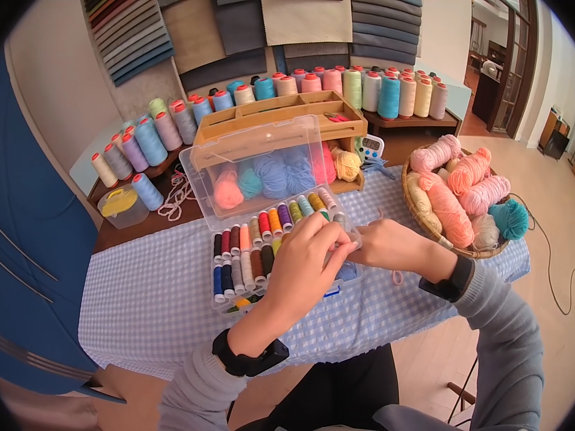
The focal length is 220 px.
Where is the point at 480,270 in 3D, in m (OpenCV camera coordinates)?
(0.250, 0.069, 0.196)

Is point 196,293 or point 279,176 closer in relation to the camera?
point 196,293

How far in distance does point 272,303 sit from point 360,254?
133 mm

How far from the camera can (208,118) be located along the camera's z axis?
45.5cm

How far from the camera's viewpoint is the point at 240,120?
0.41 m

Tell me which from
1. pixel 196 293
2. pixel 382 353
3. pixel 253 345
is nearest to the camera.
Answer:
pixel 253 345

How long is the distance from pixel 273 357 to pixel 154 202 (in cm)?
46.9

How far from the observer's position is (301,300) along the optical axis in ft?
0.70

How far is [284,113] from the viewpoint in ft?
1.34

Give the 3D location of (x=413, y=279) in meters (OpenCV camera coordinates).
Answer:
(0.222, 0.111, 0.331)

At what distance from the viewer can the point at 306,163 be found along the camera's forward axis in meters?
0.44

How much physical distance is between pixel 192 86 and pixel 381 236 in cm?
61.8

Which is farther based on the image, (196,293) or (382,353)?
(382,353)

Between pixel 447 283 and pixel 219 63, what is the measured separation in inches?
26.38

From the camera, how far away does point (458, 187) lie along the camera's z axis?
325mm

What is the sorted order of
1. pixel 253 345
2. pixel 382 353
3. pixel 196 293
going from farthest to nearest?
pixel 382 353, pixel 196 293, pixel 253 345

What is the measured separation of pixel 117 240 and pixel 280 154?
507mm

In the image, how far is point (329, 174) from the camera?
0.44 metres

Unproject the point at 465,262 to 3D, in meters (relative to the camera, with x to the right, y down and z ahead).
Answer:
(0.232, 0.059, 0.213)

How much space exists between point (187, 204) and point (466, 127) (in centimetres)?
317.9

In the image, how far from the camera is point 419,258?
24.7 cm

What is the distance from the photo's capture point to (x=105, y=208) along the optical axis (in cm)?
44.9
